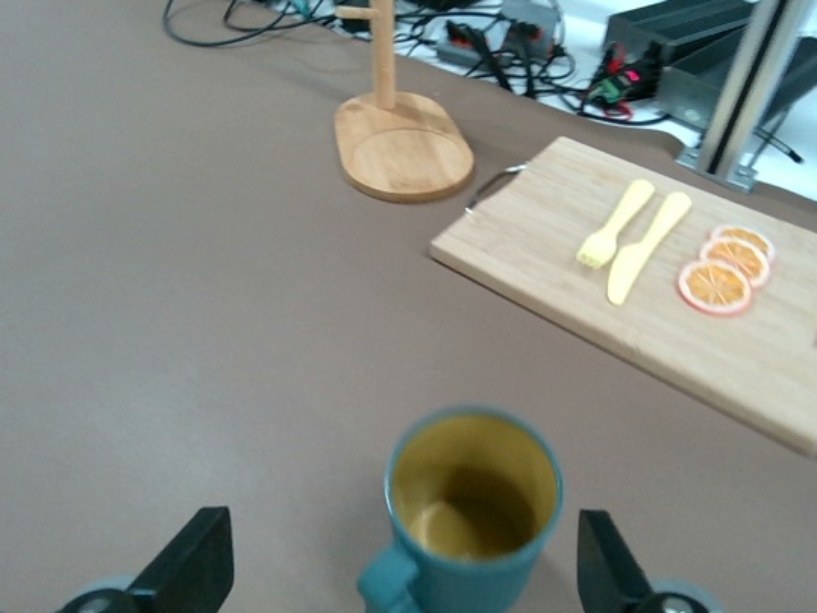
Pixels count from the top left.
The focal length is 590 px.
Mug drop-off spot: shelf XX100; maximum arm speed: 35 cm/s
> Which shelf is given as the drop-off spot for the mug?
The mug's drop-off spot is shelf XX100.
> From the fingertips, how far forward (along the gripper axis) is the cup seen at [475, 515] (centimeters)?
Approx. 18.6 cm
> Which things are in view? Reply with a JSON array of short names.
["mug", "cutting board", "fork", "knife", "orange slices", "wooden stand", "cables", "metal post", "gripper fingers"]
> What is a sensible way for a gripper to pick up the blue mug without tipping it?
Grip its sides and keep it upright
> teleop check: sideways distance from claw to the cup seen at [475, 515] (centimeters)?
Right: 3.1 cm
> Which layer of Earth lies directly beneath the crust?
The mantle
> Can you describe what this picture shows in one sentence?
A blue mug with a yellow inside sits between two black gripper fingers on a brown table, with a wooden stand, a cutting board holding yellow cutlery and orange slices, and electronics with cables behind.
